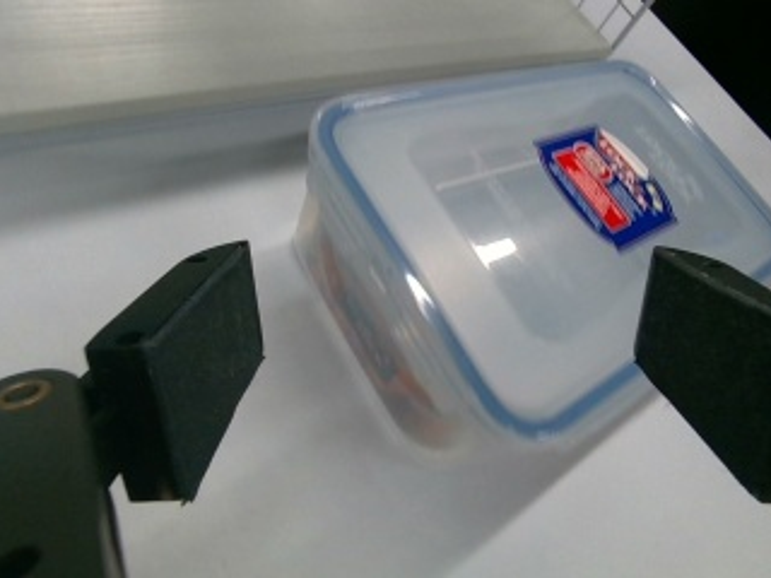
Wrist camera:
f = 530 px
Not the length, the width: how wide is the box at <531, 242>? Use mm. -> 128 millimeters
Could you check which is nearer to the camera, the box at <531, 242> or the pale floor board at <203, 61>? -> The box
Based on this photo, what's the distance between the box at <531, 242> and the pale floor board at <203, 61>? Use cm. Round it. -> 17 centimeters
